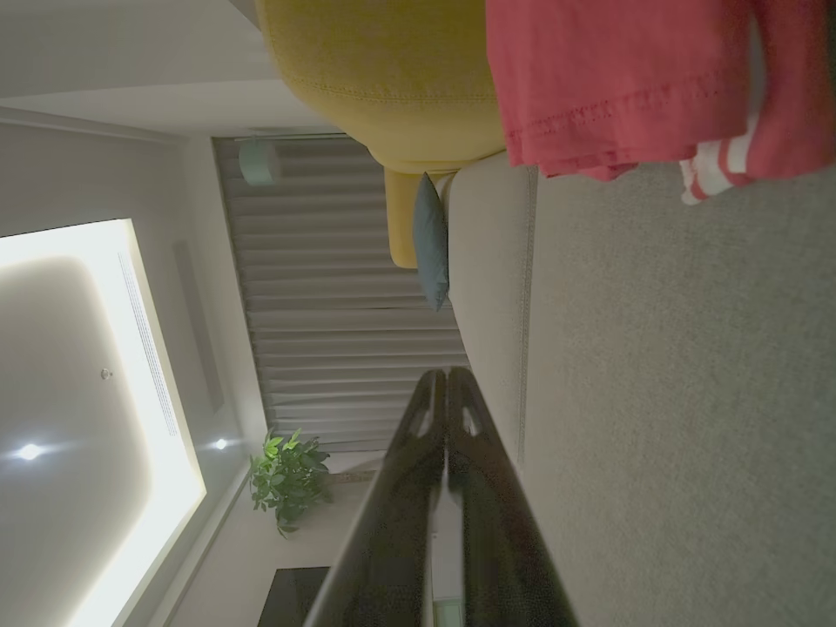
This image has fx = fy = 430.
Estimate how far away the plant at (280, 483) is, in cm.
360.2
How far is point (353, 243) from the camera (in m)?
3.77
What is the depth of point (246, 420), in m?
4.30
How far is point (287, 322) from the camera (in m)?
3.99
